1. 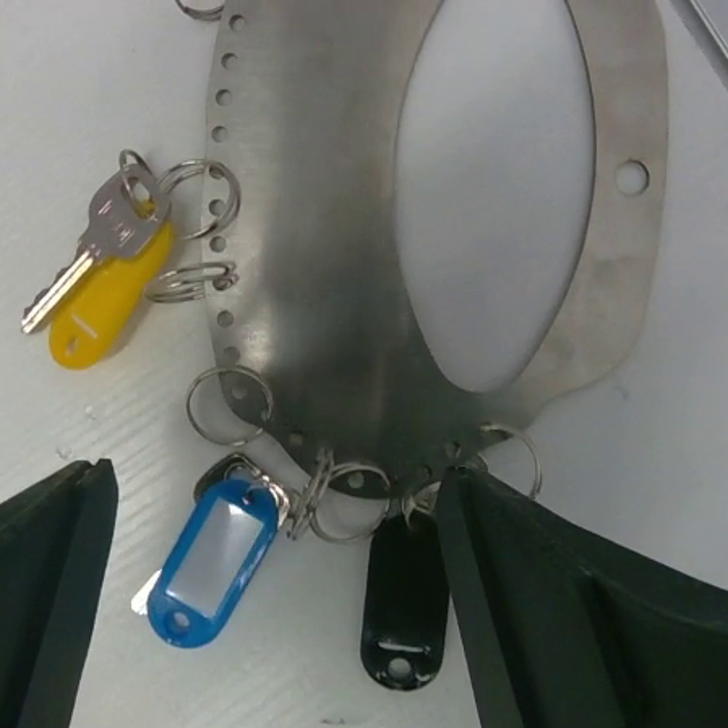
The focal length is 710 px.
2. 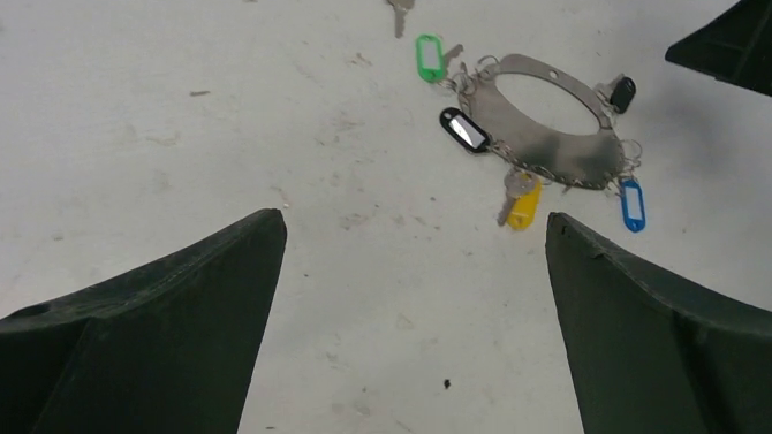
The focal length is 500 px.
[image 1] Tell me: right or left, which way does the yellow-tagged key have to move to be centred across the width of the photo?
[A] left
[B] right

[B] right

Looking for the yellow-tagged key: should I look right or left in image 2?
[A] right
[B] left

[A] right

